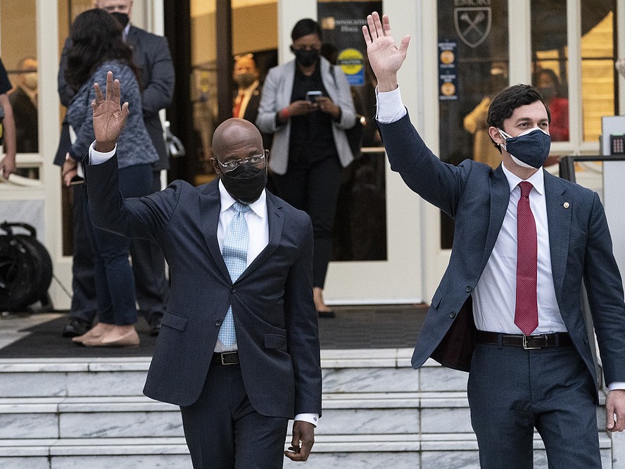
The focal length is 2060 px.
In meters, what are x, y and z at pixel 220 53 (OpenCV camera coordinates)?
(-0.85, -1.67, 19.01)

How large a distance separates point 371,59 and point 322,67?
873cm

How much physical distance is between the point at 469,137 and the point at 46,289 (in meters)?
3.61

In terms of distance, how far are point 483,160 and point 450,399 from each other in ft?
19.1

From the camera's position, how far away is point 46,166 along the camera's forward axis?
16884 millimetres

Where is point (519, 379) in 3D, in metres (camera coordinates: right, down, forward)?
(0.71, 0.50, 7.06)

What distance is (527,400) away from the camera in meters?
7.04

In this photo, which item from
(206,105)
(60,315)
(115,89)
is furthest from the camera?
(206,105)

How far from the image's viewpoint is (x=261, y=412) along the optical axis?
6796 mm

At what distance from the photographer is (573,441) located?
687 cm

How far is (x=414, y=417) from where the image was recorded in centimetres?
1103

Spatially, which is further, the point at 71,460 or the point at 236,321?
the point at 71,460

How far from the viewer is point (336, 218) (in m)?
17.1

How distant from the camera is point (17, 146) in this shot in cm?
1701

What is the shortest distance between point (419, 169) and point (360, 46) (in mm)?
9877

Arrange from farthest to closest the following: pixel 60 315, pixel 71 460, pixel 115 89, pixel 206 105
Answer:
1. pixel 206 105
2. pixel 60 315
3. pixel 71 460
4. pixel 115 89

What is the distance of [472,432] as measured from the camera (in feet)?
35.8

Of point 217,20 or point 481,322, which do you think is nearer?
point 481,322

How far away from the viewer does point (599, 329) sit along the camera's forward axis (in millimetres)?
7323

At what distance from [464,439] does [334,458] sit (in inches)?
27.5

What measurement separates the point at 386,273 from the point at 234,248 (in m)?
9.90

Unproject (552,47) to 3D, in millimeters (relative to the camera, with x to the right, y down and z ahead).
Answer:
(1940, -1508, 16662)

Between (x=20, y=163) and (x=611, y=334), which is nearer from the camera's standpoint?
(x=611, y=334)
